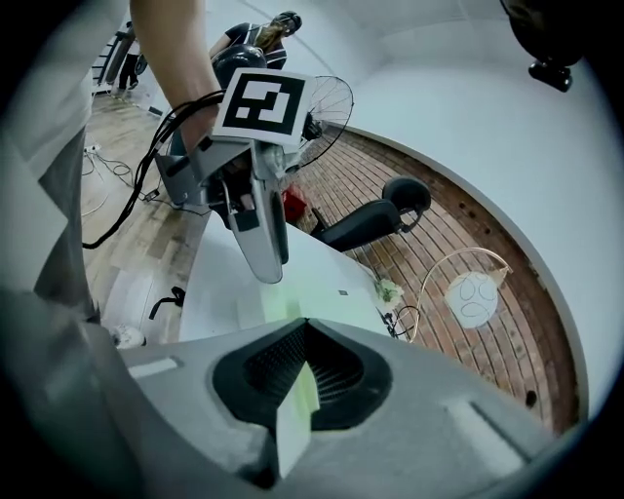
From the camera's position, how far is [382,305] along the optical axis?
1.921 ft

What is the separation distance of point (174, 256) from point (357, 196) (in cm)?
136.7

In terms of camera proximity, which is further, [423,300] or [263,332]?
[423,300]

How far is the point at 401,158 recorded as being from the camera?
901 millimetres

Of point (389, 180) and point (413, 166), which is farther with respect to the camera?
point (413, 166)

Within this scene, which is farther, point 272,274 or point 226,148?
point 272,274

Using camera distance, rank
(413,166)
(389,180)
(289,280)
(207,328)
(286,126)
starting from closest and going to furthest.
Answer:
(286,126) < (207,328) < (289,280) < (389,180) < (413,166)

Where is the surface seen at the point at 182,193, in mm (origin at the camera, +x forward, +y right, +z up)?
(112, -120, 55)

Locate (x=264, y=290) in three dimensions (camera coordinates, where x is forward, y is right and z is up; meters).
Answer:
(0.222, -0.068, -0.062)

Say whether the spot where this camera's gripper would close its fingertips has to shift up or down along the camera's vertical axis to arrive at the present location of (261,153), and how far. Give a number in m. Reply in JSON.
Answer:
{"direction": "up", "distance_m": 0.128}

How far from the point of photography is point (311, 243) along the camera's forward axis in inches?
17.84

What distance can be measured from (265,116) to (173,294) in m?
0.967

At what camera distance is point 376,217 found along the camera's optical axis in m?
0.435

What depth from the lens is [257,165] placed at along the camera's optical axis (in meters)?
0.095

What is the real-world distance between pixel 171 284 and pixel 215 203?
87.8 cm

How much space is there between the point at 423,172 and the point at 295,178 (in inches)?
65.40

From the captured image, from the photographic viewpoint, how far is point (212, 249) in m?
0.198

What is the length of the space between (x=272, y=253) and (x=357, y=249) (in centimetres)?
90.8

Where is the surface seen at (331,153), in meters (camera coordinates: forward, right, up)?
(1.589, 0.286, 1.179)

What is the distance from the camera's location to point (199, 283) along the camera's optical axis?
0.508ft

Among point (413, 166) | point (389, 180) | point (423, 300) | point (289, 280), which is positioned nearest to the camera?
point (289, 280)

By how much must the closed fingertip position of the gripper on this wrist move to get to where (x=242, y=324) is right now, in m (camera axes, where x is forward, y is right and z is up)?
(0.056, -0.074, -0.036)

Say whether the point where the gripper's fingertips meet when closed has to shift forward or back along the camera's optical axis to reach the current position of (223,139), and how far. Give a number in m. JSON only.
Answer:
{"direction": "back", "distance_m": 0.028}

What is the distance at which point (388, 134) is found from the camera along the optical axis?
885 millimetres

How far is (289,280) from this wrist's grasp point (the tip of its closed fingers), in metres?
0.176

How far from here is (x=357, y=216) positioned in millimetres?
426

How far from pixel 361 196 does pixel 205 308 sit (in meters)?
1.188
